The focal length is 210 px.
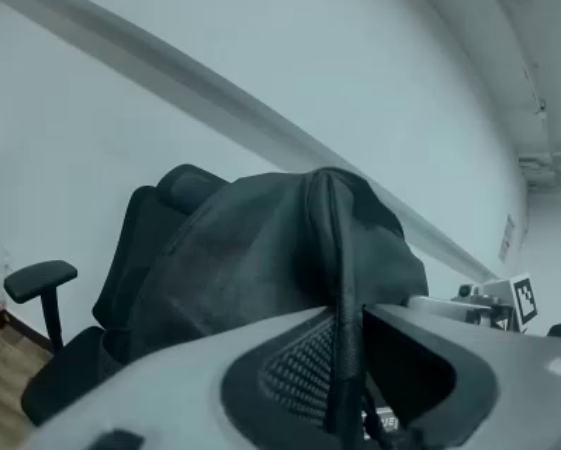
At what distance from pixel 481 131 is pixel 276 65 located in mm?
1871

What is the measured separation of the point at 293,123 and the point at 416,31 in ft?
3.98

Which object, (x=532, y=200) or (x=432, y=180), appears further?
(x=532, y=200)

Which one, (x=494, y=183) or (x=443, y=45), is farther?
(x=494, y=183)

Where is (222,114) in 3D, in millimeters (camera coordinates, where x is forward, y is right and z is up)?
(881, -270, 472)

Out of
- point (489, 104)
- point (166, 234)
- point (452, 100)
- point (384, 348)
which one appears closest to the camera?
point (384, 348)

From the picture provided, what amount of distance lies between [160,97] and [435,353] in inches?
43.26

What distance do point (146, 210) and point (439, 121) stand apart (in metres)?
1.70

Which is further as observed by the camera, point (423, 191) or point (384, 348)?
point (423, 191)

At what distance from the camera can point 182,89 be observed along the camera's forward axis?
2.674 feet

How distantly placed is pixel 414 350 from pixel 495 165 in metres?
2.54

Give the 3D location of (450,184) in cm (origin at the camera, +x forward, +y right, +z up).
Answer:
(116.0, 118.4, 27.5)

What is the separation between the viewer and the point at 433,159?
1074 millimetres

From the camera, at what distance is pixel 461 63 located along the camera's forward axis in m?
1.04

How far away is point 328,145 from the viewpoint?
86.5 centimetres

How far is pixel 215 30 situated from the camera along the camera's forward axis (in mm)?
661

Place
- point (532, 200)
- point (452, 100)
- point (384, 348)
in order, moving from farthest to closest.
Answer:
point (532, 200) > point (452, 100) > point (384, 348)

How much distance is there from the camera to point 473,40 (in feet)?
2.92

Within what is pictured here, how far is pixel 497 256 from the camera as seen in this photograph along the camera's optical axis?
5.337ft

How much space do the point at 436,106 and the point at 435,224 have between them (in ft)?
2.71

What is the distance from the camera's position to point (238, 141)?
0.92 m

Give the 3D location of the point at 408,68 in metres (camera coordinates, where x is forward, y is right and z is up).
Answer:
(0.919, 0.718, 0.961)

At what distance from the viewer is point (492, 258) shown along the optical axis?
62.31 inches
